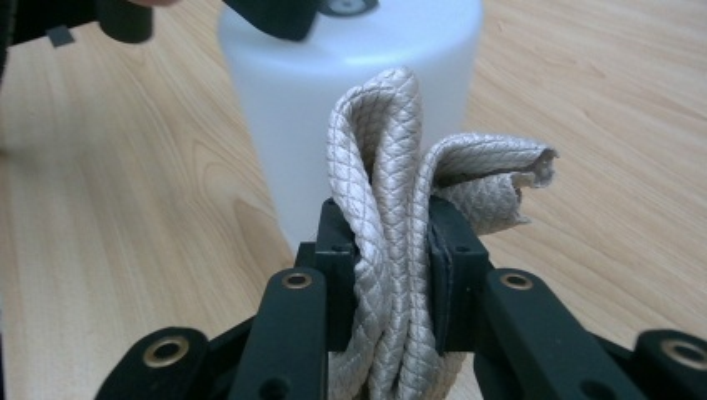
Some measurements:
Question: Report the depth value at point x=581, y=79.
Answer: about 278 millimetres

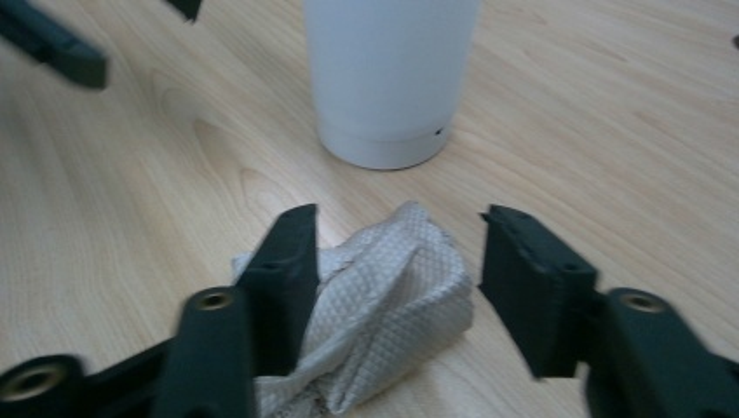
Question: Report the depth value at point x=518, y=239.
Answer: about 85 millimetres

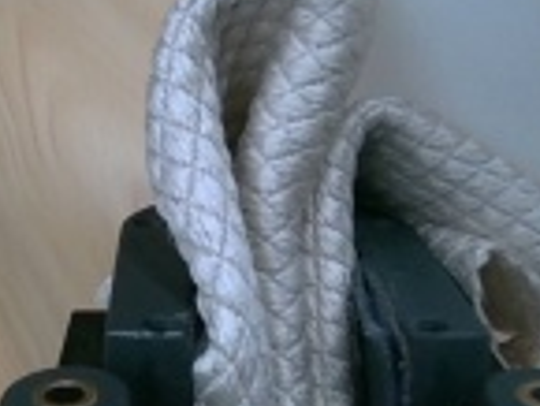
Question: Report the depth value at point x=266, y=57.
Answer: about 85 millimetres

